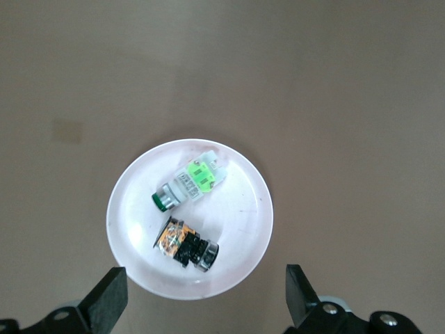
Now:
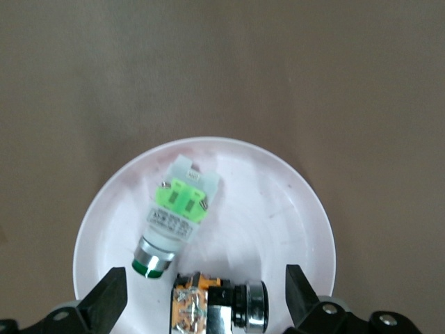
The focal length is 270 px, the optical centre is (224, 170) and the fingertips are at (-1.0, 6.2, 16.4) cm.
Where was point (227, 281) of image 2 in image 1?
[198, 234]
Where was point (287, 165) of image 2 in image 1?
[266, 187]
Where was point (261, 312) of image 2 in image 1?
[209, 261]
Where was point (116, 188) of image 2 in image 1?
[162, 149]
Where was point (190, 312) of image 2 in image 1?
[171, 239]
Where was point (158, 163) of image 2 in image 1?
[195, 146]
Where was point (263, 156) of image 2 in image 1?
[255, 174]
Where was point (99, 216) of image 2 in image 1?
[144, 160]
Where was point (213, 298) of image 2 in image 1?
[188, 239]
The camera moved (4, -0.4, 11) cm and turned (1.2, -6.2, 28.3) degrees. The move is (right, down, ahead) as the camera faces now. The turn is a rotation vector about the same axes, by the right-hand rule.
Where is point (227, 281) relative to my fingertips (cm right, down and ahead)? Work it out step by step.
Match in image 1: (198, 234)
Lens distortion: small
With the camera's turn undone = (198, 234) rotated by (-1.2, 6.2, -28.3) degrees = (261, 238)
Shift in y = 238 - 281 = -43 px
Pixels from centre = 238 - 170 = 68 px
Depth = (focal length · move down - pixels from centre · move ahead) / shift = (270 · (-0.4) - 68 · 11) / (-43) = (-108 - 748) / (-43) = -856 / (-43) = 19.9 cm
Right of the camera = (x - centre x) · depth / focal length = (227 - 224) · 19.9 / 270 = 0.2 cm
Down from the camera = (y - centre y) · depth / focal length = (281 - 170) · 19.9 / 270 = 8.2 cm
Offset = (right, down, depth) - fingertips = (0.2, 8.2, 19.9) - (-1.0, 6.2, 16.4) = (1.2, 2.0, 3.5) cm
Would closing now pinch that exact spot? no
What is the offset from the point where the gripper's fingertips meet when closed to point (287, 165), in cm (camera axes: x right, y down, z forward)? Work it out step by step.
Match in image 1: (266, 187)
Lens distortion: small
With the camera's turn undone = (266, 187) rotated by (-1.2, 6.2, -28.3) degrees = (300, 163)
Shift in x = 300 - 287 = 13 px
Pixels from centre = 300 - 224 = 76 px
Depth = (focal length · move right - pixels from centre · move ahead) / shift = (270 · 4 - 76 · 11) / 13 = (1080 - 836) / 13 = 244 / 13 = 18.8 cm
Right of the camera = (x - centre x) · depth / focal length = (287 - 224) · 18.8 / 270 = 4.4 cm
Down from the camera = (y - centre y) · depth / focal length = (165 - 170) · 18.8 / 270 = -0.3 cm
Offset = (right, down, depth) - fingertips = (4.4, -0.3, 18.8) - (-1.0, 6.2, 16.4) = (5.4, -6.5, 2.4) cm
Would closing now pinch that exact spot? no
